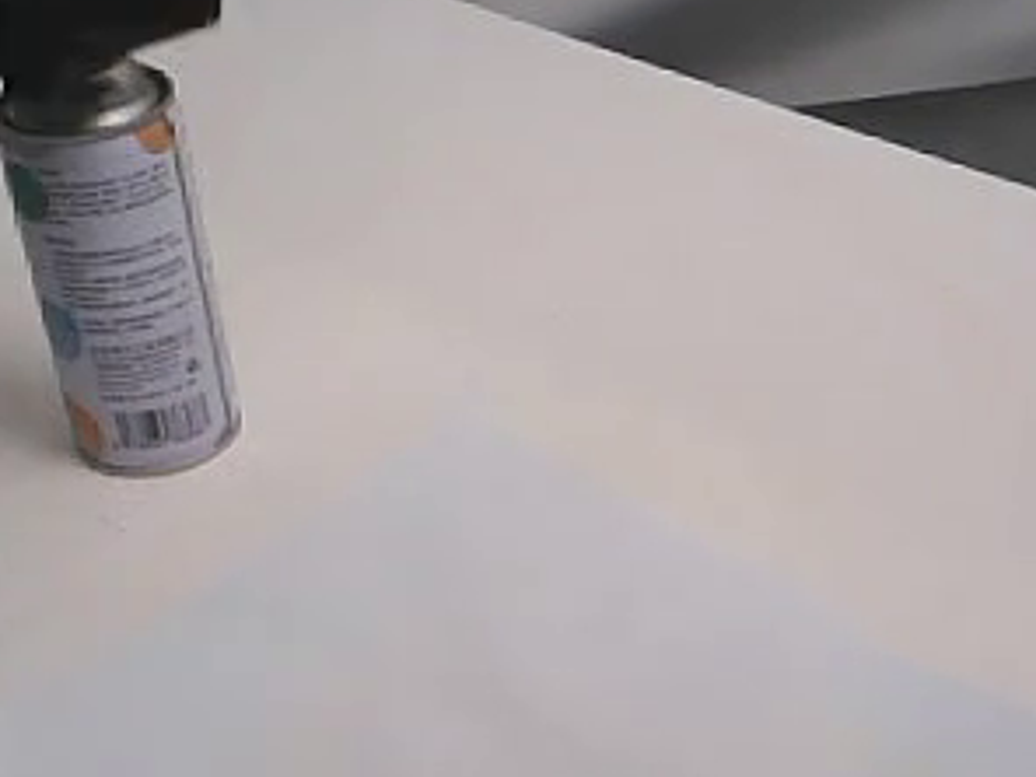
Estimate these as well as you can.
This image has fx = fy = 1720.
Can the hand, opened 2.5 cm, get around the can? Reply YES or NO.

NO

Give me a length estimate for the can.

Around 13.8 cm long.

